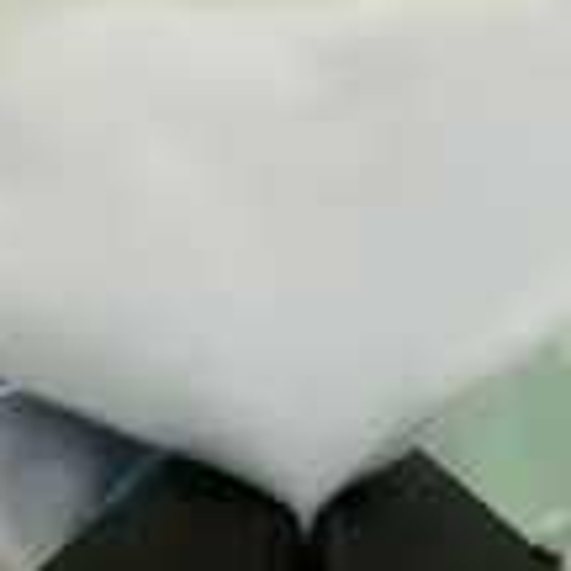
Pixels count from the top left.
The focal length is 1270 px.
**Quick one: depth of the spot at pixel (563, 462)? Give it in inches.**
28 inches, roughly.

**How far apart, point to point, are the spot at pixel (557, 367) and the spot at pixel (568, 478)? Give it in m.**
Roughly 0.06 metres in a straight line.

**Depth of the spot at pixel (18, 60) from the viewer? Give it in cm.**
Estimated at 53 centimetres.

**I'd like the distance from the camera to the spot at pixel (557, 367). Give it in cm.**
That's 73 centimetres.

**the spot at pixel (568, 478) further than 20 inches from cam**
yes

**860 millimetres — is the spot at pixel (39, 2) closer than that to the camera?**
yes

